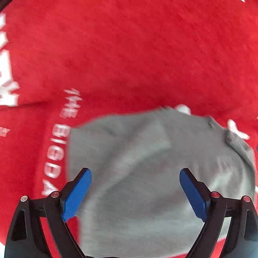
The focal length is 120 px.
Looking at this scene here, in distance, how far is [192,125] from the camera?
0.230 m

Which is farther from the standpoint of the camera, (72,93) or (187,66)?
(72,93)

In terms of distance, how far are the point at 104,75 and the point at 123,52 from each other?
61 millimetres

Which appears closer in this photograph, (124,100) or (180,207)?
(180,207)

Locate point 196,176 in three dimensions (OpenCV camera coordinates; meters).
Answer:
(0.121, 0.085, 0.186)

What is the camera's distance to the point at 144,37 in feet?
0.454

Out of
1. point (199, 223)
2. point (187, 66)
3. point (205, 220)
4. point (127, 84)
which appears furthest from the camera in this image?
point (127, 84)

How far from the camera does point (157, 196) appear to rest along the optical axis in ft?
0.556

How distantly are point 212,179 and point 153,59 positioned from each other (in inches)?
9.04

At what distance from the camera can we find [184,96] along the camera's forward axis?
24.2 centimetres

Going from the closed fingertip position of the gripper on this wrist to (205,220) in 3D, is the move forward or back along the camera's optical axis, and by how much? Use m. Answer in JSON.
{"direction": "back", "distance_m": 0.078}

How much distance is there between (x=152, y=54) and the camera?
0.535 ft

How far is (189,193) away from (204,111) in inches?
9.84

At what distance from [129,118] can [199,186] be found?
0.173 m

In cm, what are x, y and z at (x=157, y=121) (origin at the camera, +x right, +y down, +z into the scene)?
(5.5, -1.4, 22.9)

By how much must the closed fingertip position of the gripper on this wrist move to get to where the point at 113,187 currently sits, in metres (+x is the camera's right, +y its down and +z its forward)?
(-0.030, 0.049, 0.044)

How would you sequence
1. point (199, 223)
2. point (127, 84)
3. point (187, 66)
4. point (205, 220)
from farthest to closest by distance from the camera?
point (127, 84)
point (187, 66)
point (199, 223)
point (205, 220)

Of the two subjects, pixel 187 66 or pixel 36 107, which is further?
pixel 36 107

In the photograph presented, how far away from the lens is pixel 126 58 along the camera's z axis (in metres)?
0.172

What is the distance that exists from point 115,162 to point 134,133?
0.060 m

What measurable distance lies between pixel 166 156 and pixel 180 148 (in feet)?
0.113

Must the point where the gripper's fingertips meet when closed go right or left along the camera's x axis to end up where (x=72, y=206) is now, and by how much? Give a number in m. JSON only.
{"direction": "left", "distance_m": 0.048}

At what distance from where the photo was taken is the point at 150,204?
0.534 ft

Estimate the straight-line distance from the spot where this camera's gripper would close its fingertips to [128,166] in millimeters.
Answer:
64

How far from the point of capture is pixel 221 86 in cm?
19.6

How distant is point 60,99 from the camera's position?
10.53 inches

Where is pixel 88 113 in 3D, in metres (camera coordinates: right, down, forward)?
(-0.089, -0.035, 0.258)
